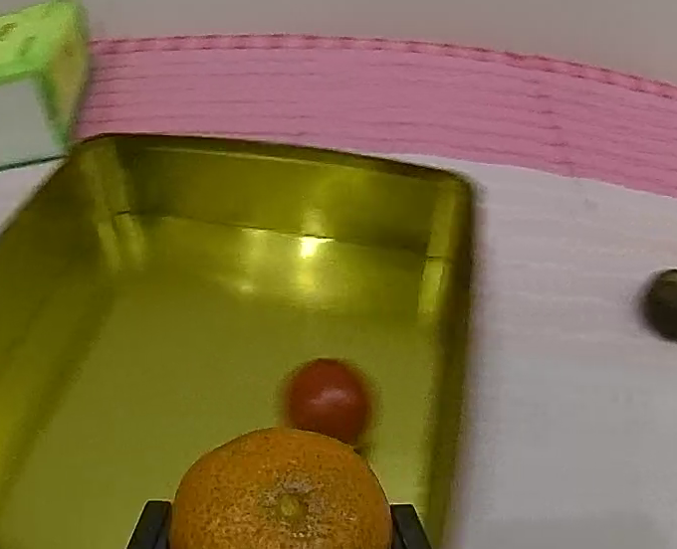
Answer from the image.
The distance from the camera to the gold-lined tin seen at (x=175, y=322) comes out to 24.3 cm.
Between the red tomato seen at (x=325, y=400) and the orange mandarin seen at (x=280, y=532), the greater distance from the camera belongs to the red tomato.
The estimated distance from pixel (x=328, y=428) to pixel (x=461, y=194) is 11.0 cm.
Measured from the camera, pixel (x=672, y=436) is 21.3 cm away.
